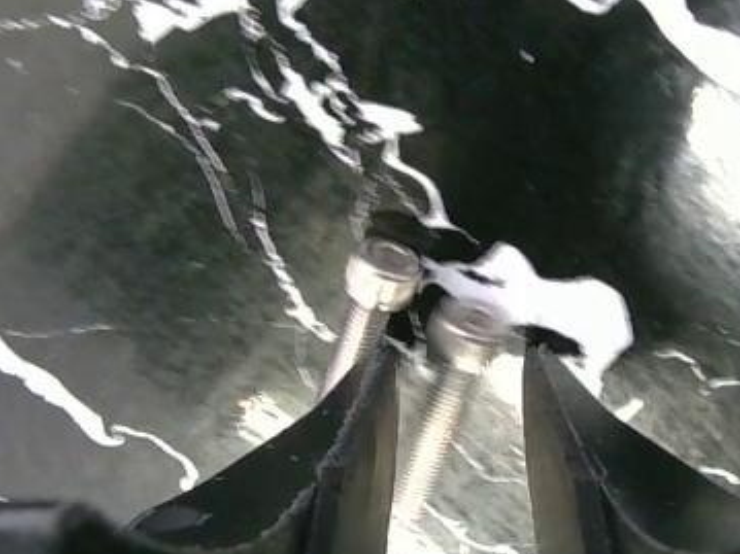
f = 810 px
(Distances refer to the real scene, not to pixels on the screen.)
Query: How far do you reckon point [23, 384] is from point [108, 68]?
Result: Around 0.074 m.
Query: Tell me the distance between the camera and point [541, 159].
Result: Around 0.134 m.
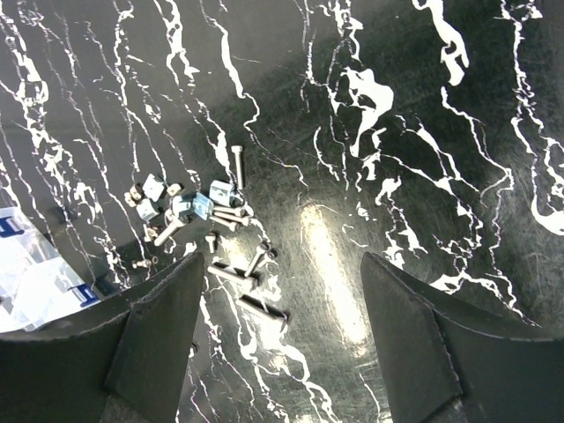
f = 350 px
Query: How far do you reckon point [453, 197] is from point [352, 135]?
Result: Around 0.078 m.
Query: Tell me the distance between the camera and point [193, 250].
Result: Around 0.323 m.
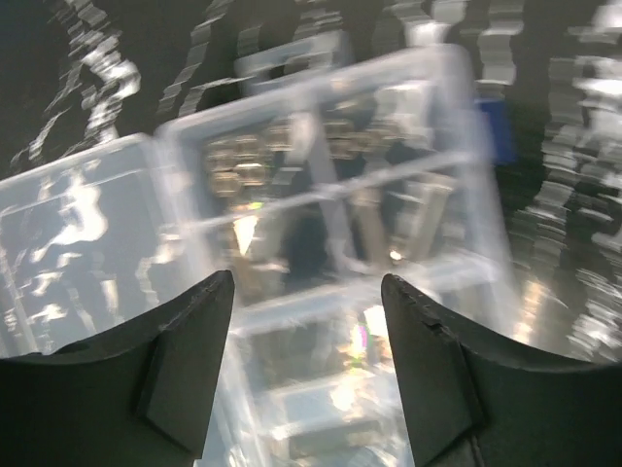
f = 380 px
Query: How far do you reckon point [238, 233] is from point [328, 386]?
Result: Around 0.098 m.
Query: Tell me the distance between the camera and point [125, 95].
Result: Around 0.201 m.
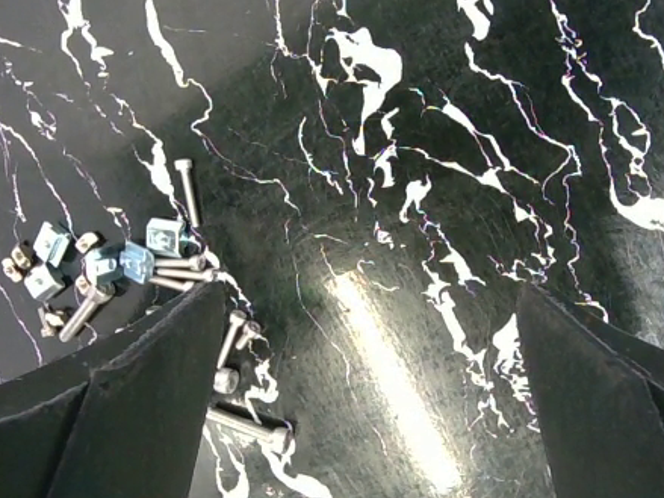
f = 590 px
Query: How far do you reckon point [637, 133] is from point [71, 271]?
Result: Around 0.303 m.
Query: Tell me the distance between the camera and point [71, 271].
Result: Around 0.349 m.
